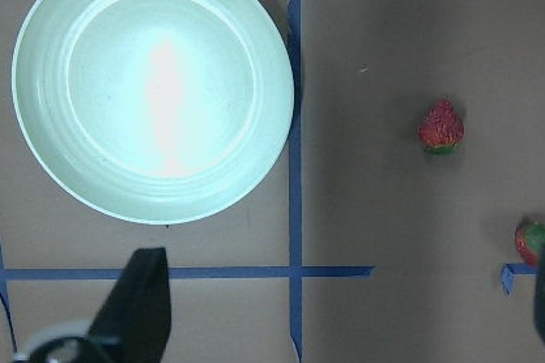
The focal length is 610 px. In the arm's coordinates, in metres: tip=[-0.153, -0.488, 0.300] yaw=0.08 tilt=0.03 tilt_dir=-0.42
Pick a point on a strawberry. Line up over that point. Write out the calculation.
Strawberry: pixel (441, 131)
Where the gripper would land: (321, 76)
Offset right in the image ≈ 0.084 m
Offset up in the image ≈ -0.038 m
Image right, in the arm's axes = (cos(yaw), sin(yaw)) = (cos(0.08), sin(0.08)) = (0.997, 0.080)
Image up, in the arm's axes = (-sin(yaw), cos(yaw)) = (-0.080, 0.997)
Move = offset right × image right + offset up × image up = 0.084 × (0.997, 0.080) + (-0.038) × (-0.080, 0.997) = (0.087, -0.031) m
Goal = tip + move = (-0.153, -0.488) + (0.087, -0.031) = (-0.066, -0.519) m
Distance to move = √(0.087² + (-0.031)²) = 0.092 m
Lined up before moving (within 0.02 m)? 0.092 ≥ 0.02, so no
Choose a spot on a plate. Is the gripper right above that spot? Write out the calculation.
Plate: pixel (153, 81)
Where the gripper would land: (321, 76)
Offset right in the image ≈ -0.122 m
Offset up in the image ≈ 0.000 m
Image right, in the arm's axes = (cos(yaw), sin(yaw)) = (cos(0.08), sin(0.08)) = (0.997, 0.080)
Image up, in the arm's axes = (-sin(yaw), cos(yaw)) = (-0.080, 0.997)
Move = offset right × image right + offset up × image up = -0.122 × (0.997, 0.080) + 0.000 × (-0.080, 0.997) = (-0.122, -0.010) m
Goal = tip + move = (-0.153, -0.488) + (-0.122, -0.010) = (-0.275, -0.498) m
Distance to move = √((-0.122)² + (-0.010)²) = 0.122 m
Lined up (within 0.02 m)? 0.122 ≥ 0.02, so no
